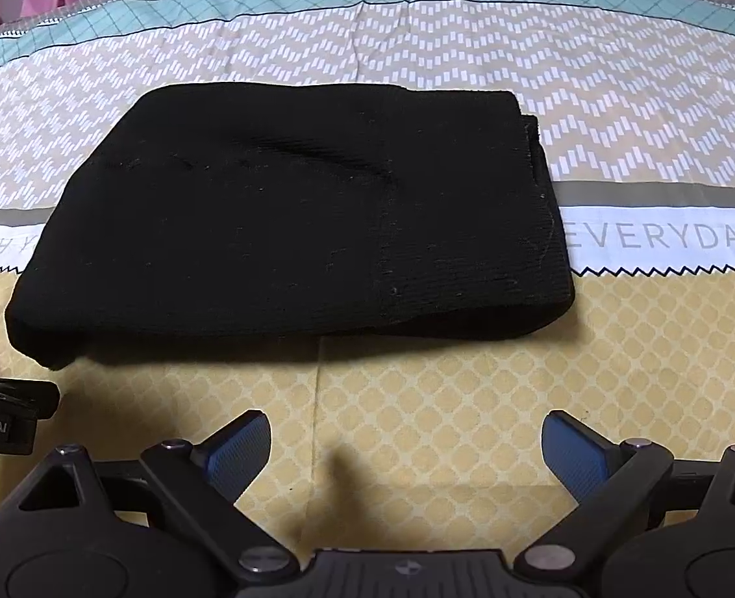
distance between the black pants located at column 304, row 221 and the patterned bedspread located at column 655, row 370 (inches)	6.9
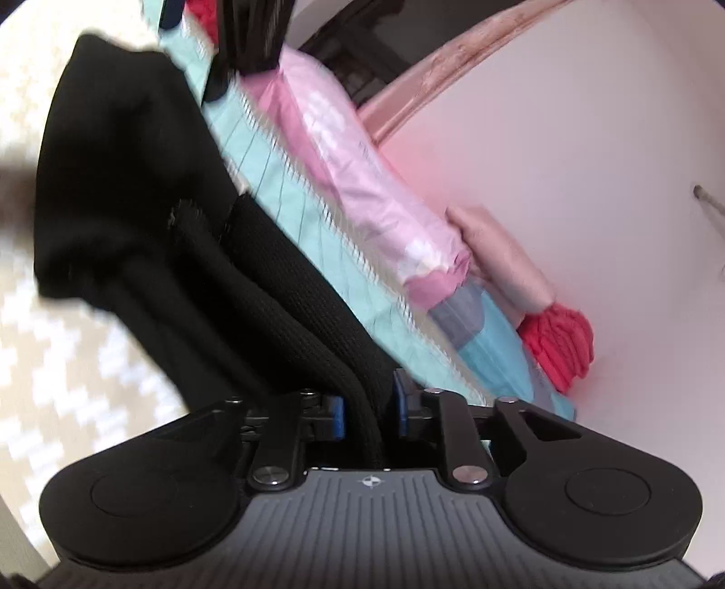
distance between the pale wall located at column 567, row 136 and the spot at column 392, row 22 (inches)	52.0
